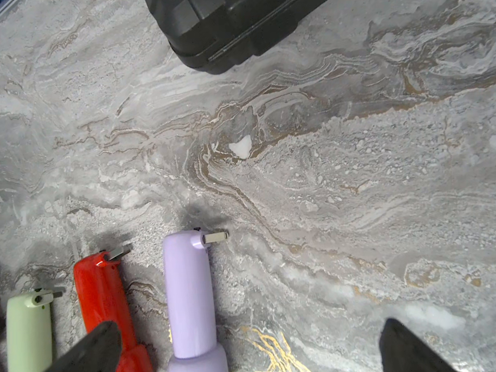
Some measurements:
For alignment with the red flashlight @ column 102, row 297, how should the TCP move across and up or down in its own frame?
5.5 in left, 4.3 in down.
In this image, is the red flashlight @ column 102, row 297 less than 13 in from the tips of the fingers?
Yes.
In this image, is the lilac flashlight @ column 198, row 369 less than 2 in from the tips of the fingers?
No.
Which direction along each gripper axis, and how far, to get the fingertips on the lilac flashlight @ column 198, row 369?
1.6 in left, 4.5 in down, 2.3 in forward.
